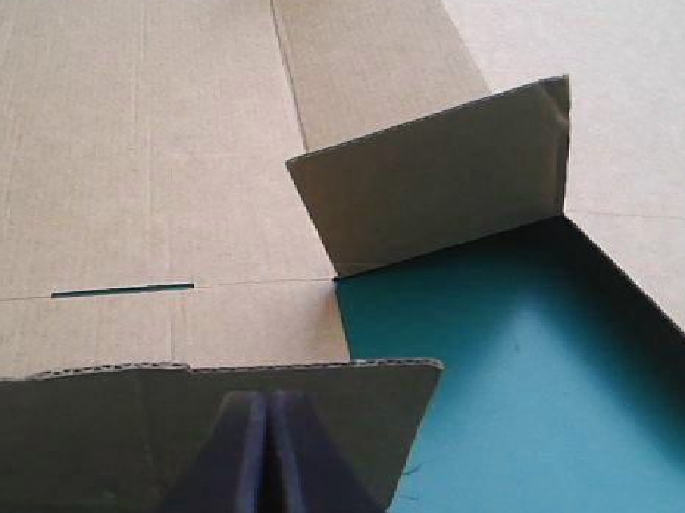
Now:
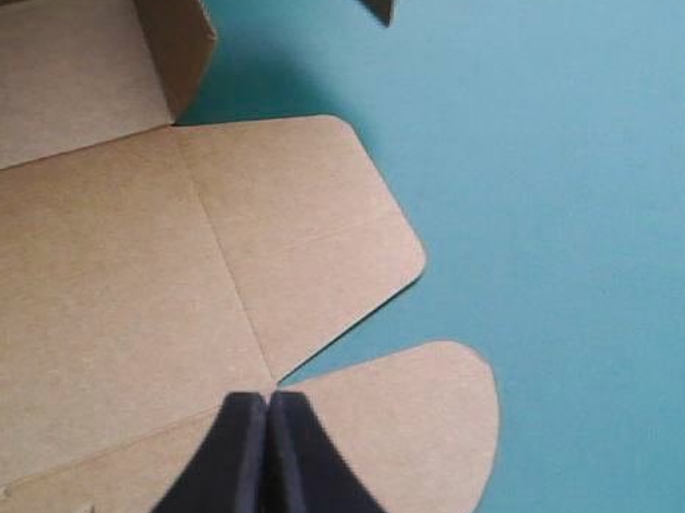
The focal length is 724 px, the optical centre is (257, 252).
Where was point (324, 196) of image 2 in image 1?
hidden
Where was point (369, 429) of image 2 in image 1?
hidden
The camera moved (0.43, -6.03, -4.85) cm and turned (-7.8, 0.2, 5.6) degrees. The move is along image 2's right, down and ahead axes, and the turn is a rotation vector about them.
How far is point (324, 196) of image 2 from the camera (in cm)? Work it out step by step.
Match in image 1: hidden, so can't triangulate
Depth ≈ 39.6 cm
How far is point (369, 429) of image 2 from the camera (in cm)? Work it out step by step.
Match in image 1: hidden, so can't triangulate
Depth ≈ 31.9 cm
